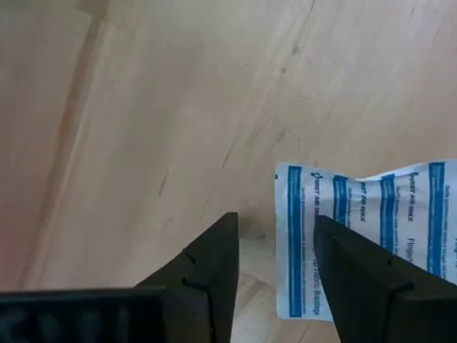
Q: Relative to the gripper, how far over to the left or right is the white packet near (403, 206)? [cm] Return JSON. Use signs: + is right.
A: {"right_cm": 4.1}
